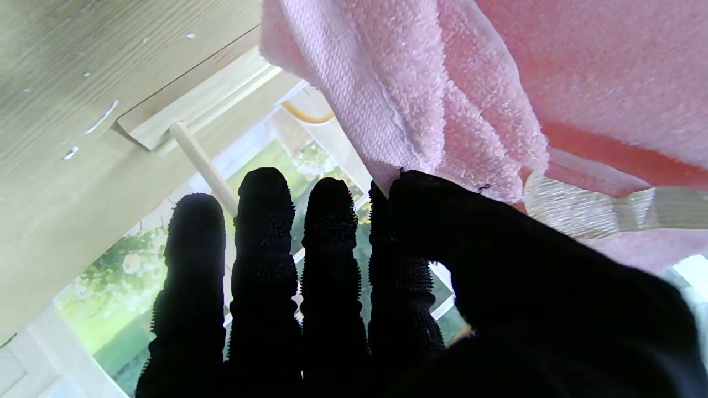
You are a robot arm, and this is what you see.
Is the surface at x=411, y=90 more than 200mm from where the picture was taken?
Nope
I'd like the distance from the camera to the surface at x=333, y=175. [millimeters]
About 515mm
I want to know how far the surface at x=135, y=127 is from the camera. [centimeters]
About 25.8cm
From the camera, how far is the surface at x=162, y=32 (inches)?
About 8.3in
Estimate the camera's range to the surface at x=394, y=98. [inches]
About 3.6in
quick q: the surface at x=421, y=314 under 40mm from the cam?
Nope
